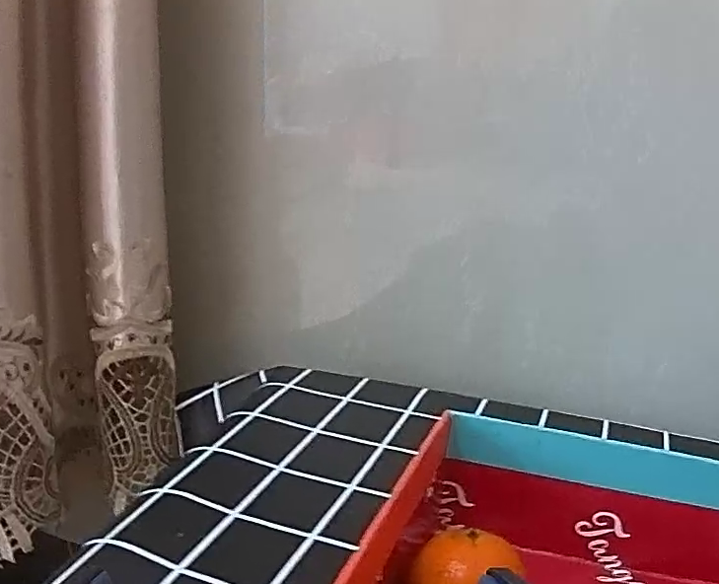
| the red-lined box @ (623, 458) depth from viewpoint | 27.5cm |
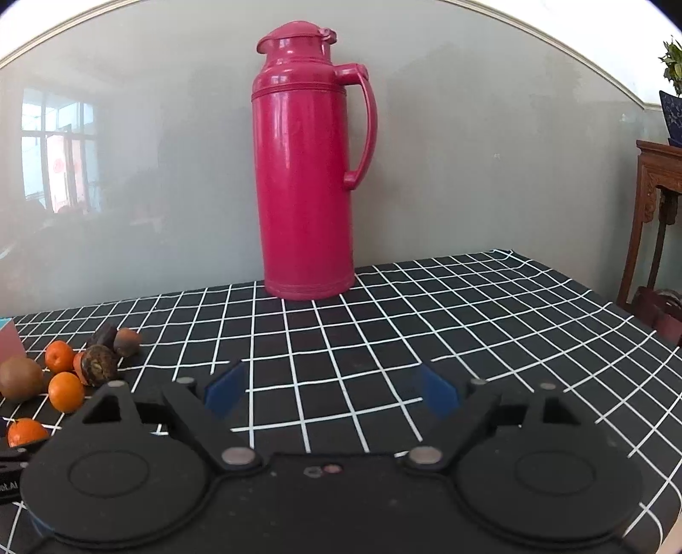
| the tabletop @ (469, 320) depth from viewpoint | 34.4cm |
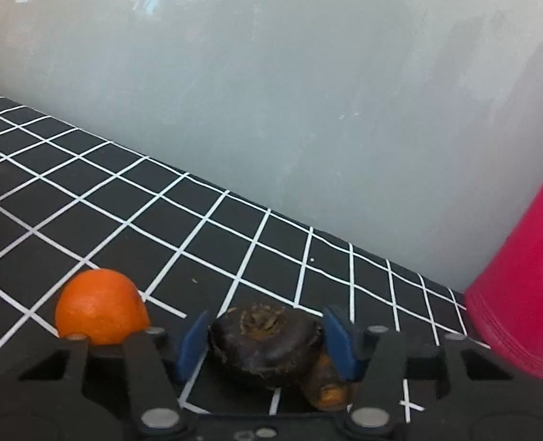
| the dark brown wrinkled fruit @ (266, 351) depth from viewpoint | 12.5cm |
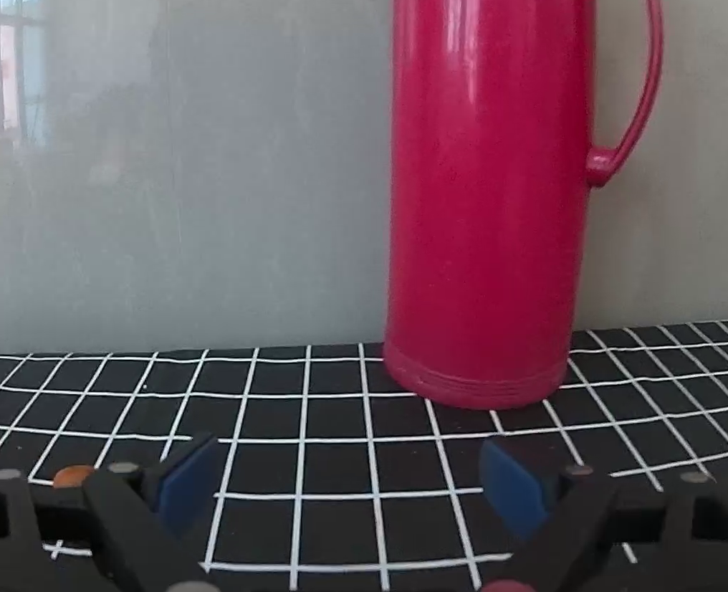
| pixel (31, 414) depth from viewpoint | 29.7cm |
